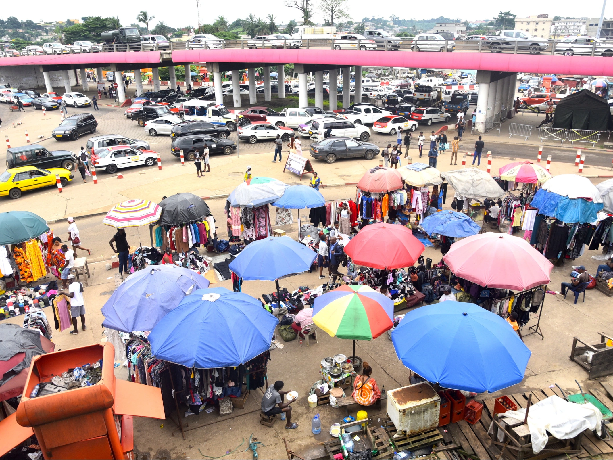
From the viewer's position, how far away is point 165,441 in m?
8.02

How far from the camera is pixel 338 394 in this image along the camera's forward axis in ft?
28.4

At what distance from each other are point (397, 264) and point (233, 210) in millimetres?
6312

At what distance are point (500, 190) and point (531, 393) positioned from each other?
8672mm

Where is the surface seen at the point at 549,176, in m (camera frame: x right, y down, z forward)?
(8.63, -1.92, 15.85)

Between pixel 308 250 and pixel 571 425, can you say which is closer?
pixel 571 425

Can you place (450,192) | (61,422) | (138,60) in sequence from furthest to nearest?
(138,60) → (450,192) → (61,422)

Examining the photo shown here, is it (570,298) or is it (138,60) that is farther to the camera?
(138,60)

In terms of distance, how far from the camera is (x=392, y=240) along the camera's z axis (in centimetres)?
1105

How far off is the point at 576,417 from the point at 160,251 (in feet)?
38.5

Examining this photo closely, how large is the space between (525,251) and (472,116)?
3168cm

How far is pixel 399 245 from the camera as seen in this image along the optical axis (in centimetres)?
1097

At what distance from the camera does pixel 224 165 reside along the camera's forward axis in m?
25.9

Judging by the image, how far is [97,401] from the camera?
219 inches

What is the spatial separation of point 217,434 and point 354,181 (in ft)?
52.5

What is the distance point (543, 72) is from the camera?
29.0m

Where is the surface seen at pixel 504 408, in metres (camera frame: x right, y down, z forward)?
(3.58, 3.24, 8.07)

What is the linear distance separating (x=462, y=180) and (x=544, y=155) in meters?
15.9

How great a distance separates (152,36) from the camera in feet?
164

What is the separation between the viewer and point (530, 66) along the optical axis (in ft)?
94.8

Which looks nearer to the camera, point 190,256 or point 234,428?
point 234,428

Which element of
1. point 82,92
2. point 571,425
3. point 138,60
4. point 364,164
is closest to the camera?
point 571,425

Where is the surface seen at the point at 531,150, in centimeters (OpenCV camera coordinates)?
(1468, -518, 2908)
